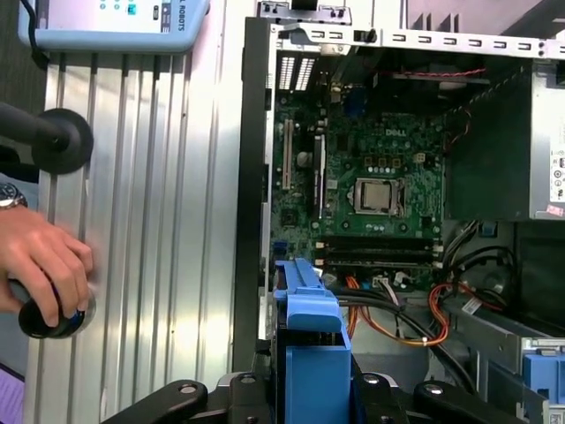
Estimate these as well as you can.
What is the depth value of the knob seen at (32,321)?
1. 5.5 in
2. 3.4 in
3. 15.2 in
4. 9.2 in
3
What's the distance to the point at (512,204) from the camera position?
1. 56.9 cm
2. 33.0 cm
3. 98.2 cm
2
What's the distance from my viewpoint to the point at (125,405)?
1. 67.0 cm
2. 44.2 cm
2
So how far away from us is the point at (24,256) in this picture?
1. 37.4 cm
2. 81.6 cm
1
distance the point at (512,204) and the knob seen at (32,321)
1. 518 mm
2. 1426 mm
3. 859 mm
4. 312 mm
1
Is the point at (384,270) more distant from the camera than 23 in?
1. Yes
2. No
2
